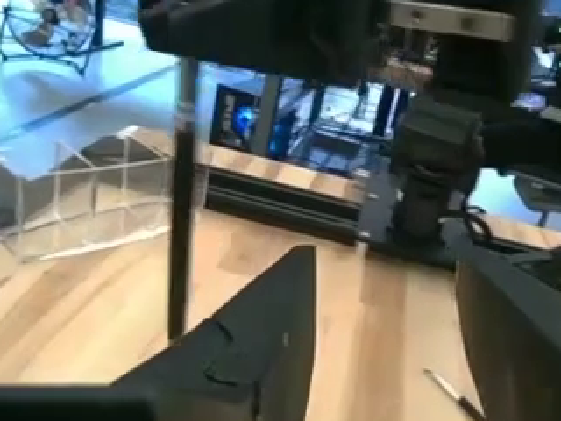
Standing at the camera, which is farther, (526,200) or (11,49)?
(11,49)

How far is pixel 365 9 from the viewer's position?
199 mm

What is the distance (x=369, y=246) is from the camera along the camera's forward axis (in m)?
0.591

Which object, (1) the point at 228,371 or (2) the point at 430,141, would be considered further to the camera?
(2) the point at 430,141

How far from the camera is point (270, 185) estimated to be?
66.1 cm

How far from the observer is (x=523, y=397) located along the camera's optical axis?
0.076 metres

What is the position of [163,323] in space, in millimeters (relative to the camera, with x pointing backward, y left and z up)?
(-442, 86, -84)

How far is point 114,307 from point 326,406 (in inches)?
6.94

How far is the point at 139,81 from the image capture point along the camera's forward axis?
4.016m

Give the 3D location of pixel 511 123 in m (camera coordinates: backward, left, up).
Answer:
(-2.003, -0.850, 0.319)

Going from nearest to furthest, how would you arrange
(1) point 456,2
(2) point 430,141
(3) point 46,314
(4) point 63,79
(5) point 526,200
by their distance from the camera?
(1) point 456,2, (3) point 46,314, (2) point 430,141, (5) point 526,200, (4) point 63,79

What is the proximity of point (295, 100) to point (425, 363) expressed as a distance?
2.292 metres

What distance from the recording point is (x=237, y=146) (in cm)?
251.3

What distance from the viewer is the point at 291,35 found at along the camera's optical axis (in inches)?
7.87

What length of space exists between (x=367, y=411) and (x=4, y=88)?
11.551ft

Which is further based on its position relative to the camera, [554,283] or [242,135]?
[242,135]

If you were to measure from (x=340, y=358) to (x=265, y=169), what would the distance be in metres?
0.358

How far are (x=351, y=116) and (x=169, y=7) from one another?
9.992 feet

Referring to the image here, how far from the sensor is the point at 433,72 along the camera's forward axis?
0.685ft

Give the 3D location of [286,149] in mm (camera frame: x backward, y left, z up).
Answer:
(-2544, -33, 272)

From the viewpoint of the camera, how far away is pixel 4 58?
12.889 feet

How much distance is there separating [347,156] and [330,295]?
95.45 inches

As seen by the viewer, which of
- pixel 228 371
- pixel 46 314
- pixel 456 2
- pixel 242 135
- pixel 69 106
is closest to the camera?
pixel 228 371
